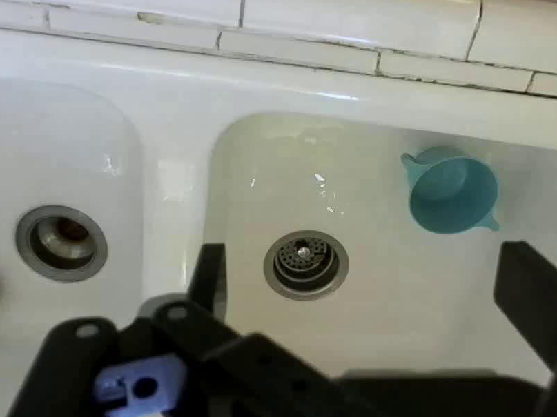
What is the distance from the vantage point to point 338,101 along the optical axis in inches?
14.49

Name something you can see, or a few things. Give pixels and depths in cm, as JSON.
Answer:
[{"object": "drain", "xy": [306, 265], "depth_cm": 67.4}, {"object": "blue cup", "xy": [452, 190], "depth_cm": 61.3}]

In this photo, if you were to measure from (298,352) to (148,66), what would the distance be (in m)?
0.52

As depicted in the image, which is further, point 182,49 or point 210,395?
point 182,49

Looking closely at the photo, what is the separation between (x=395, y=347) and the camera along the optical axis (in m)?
0.74

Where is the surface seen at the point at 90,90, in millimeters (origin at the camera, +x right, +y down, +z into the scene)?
(-138, -86, 366)

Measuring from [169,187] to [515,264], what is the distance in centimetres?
32.7

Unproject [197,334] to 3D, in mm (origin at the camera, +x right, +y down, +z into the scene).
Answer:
(-17, 27, 108)

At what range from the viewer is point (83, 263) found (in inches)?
27.15

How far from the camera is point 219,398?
95 millimetres

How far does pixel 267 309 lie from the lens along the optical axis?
2.331 feet

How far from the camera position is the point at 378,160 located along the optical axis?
1.961 ft

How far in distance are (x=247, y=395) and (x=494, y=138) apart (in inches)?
14.00

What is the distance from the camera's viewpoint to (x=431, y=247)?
659 mm

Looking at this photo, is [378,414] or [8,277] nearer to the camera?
[378,414]

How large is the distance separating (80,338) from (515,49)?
0.35 metres

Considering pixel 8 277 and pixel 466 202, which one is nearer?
pixel 466 202

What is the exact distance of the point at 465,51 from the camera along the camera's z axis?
0.35m
